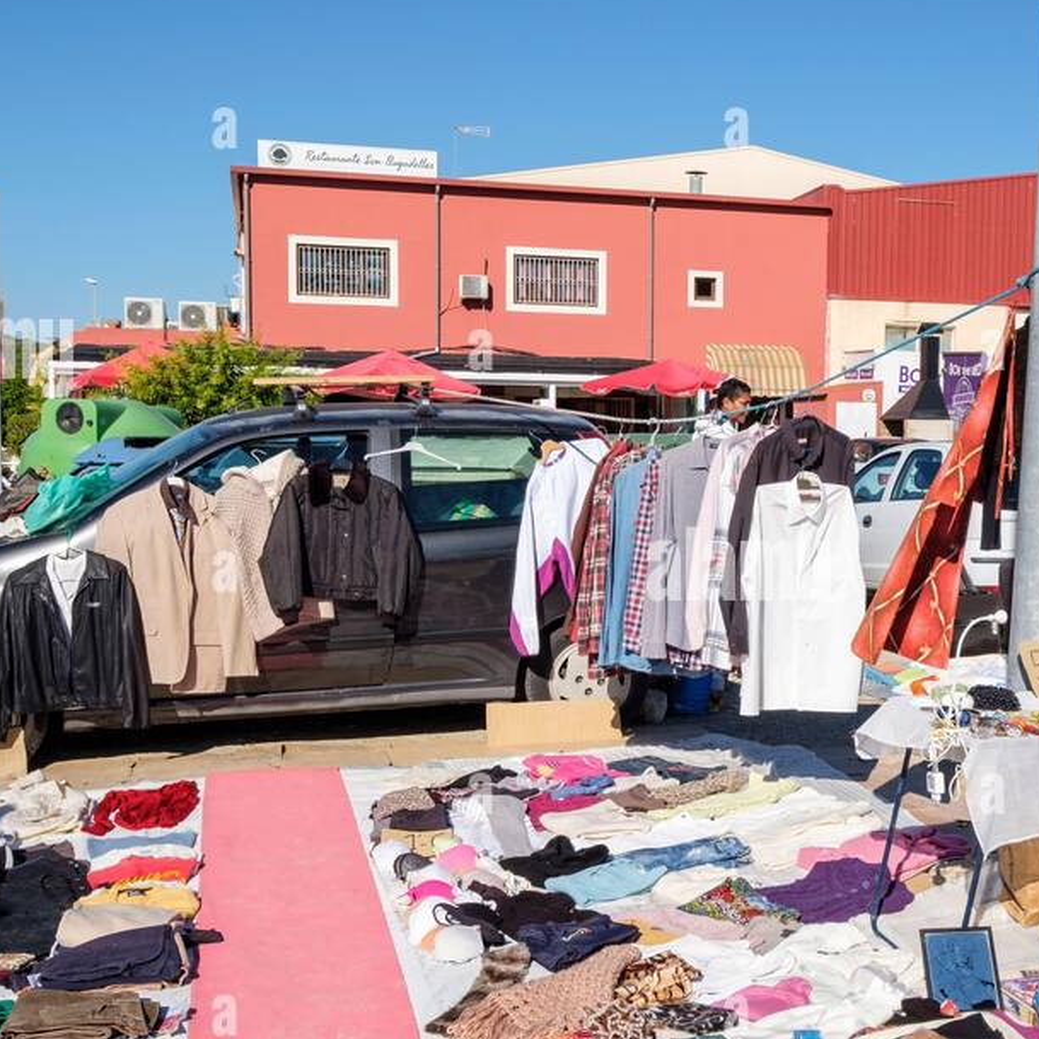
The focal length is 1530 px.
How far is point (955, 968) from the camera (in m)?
5.230
